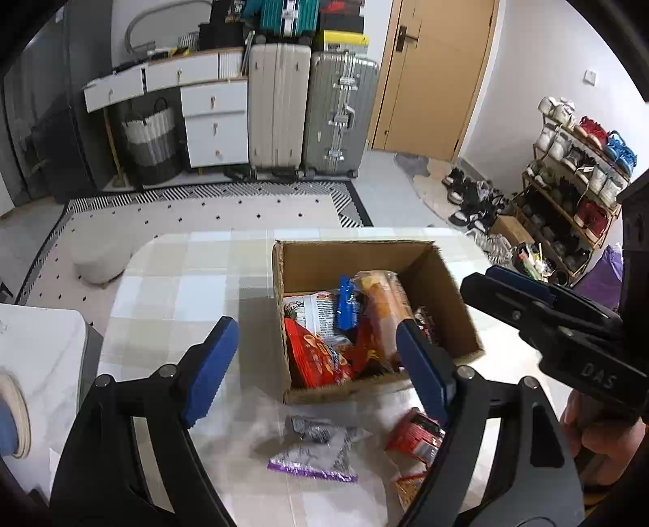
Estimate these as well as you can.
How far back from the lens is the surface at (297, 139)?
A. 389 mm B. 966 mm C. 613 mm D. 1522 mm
D
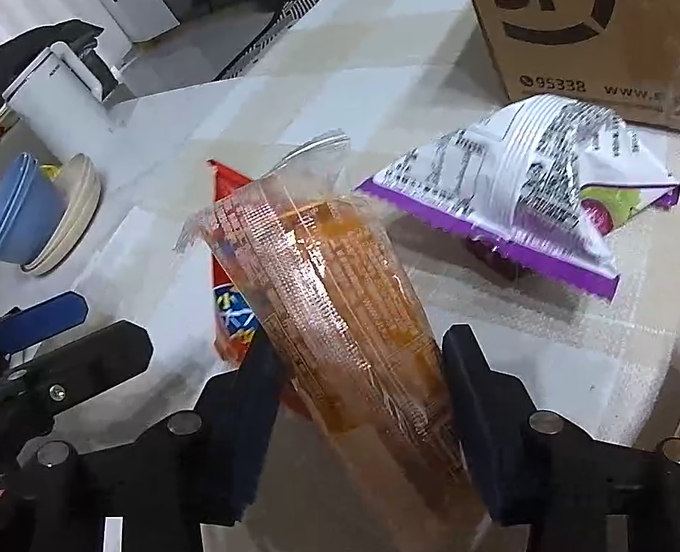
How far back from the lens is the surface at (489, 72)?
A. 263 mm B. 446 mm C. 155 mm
A
